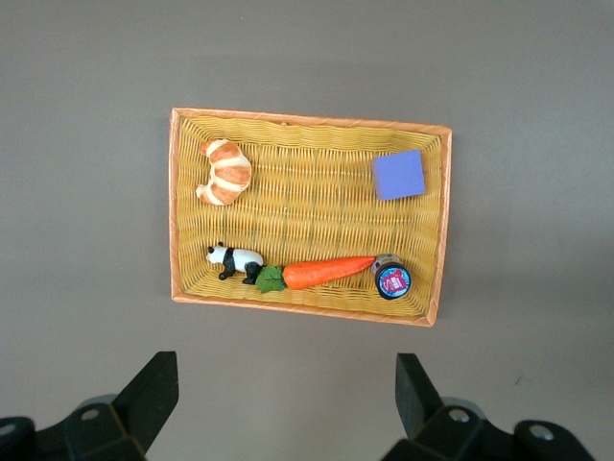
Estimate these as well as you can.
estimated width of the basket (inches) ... 10.9
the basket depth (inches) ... 23.0
